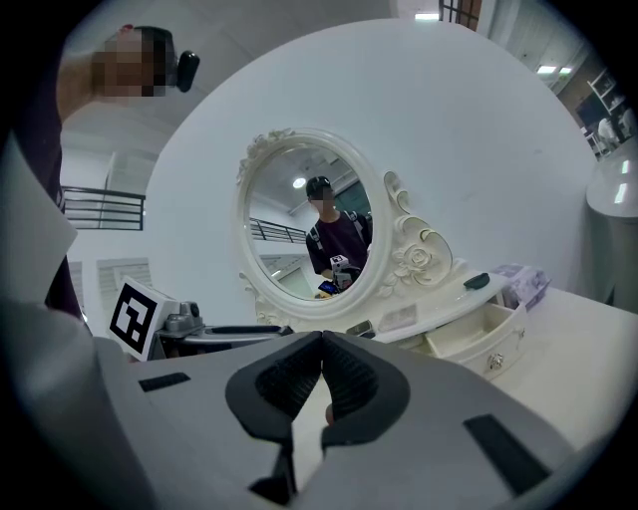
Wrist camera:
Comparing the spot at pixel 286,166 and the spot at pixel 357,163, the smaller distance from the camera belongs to the spot at pixel 357,163.
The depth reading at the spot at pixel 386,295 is 374 millimetres.
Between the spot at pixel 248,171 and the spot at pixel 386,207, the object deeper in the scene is the spot at pixel 248,171.
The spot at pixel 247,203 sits 579 millimetres from the camera.
